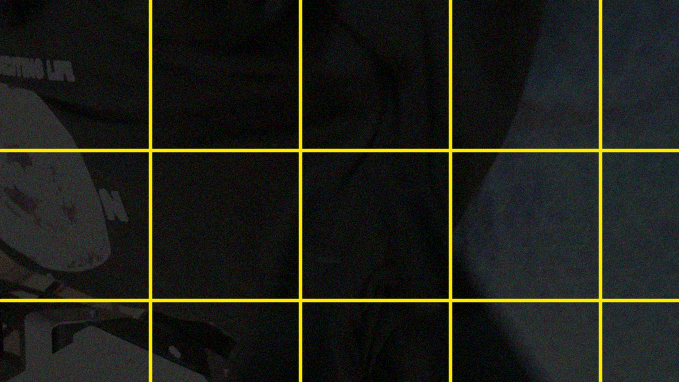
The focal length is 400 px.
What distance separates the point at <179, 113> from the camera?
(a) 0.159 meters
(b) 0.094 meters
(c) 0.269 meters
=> a
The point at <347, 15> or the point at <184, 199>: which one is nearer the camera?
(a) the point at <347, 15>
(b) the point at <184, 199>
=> a
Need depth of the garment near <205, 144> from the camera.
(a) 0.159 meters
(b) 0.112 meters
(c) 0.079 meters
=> a
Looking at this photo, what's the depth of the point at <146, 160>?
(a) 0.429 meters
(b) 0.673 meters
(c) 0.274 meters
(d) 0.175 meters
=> d
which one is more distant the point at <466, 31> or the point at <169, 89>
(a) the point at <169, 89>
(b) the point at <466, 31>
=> a
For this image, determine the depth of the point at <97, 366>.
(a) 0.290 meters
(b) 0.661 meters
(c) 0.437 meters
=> c
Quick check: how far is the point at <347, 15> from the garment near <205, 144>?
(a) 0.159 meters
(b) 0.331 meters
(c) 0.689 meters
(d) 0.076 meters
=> d
